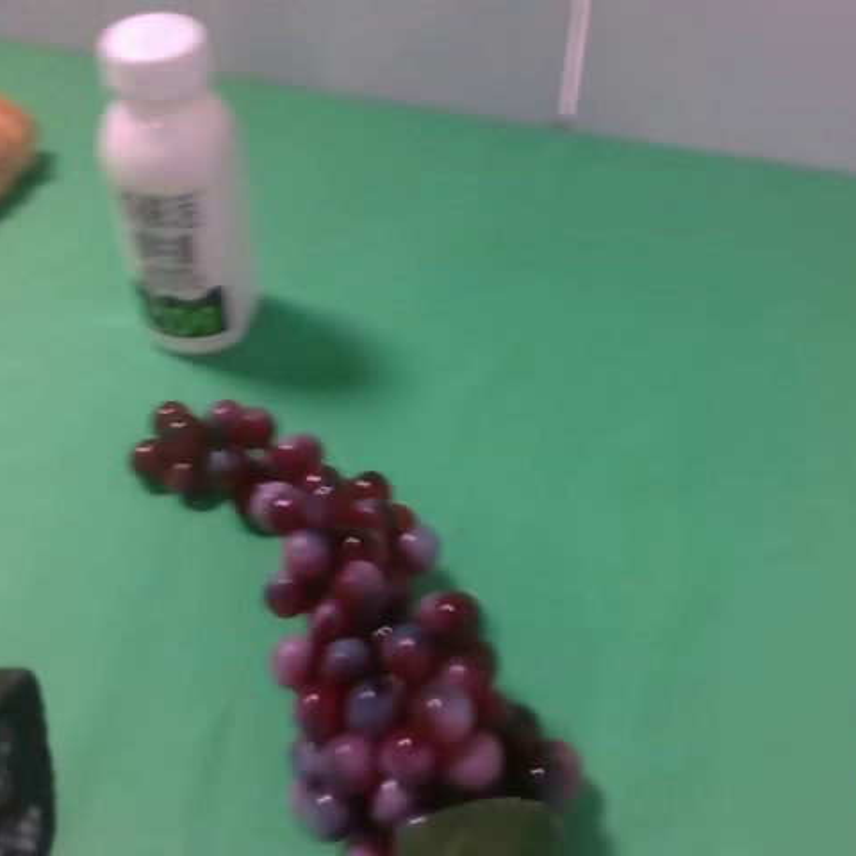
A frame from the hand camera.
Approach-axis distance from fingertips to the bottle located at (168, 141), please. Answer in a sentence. The bottle located at (168, 141) lies ahead of the gripper tips, along the gripper axis, by 34.2 cm.
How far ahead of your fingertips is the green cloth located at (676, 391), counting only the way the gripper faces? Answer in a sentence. The approach-axis offset between the TCP and the green cloth located at (676, 391) is 38.5 cm.
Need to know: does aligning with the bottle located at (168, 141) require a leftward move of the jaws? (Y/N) Y
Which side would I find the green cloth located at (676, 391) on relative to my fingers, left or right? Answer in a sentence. To line up with the green cloth located at (676, 391), the gripper must shift right.
